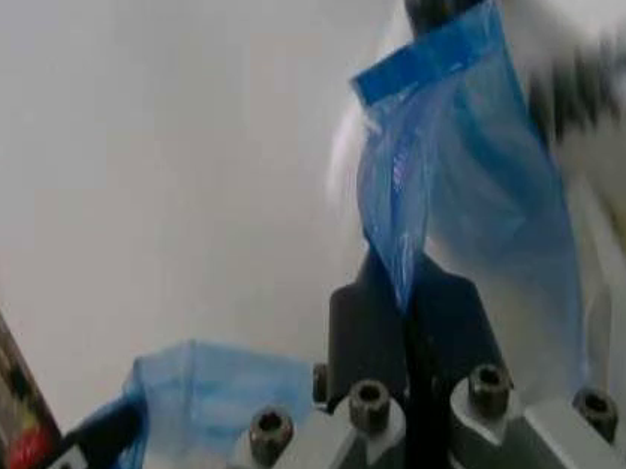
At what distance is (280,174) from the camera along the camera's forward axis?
0.500 meters

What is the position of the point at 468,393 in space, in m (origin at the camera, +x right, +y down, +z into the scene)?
(0.029, 0.023, 0.089)

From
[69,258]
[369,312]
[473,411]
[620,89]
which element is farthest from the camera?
[69,258]

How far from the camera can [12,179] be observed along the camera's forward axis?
0.701m

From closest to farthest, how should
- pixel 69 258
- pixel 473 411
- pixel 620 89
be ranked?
1. pixel 473 411
2. pixel 620 89
3. pixel 69 258

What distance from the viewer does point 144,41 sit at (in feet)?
1.770

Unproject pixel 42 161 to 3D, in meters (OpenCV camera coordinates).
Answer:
(-0.357, -0.072, 0.664)

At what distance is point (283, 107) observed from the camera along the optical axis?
48.2 centimetres

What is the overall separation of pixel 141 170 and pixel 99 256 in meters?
0.135

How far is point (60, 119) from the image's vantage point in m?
0.628

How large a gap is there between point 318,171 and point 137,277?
0.293 metres

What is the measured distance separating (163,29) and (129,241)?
21.1cm

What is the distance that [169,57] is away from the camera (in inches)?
20.87

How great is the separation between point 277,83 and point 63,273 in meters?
0.419

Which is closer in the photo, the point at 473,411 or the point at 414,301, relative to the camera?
the point at 473,411

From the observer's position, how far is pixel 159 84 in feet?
1.787

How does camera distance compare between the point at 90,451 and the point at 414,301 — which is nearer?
the point at 414,301

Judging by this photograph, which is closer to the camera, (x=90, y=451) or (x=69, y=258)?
(x=90, y=451)

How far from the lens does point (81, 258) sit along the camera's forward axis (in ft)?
2.224

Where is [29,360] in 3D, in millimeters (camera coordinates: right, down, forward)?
(-458, 153, 802)

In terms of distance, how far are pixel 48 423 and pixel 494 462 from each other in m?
0.944

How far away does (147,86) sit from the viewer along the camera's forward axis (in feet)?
1.814

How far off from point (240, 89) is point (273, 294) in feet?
0.549
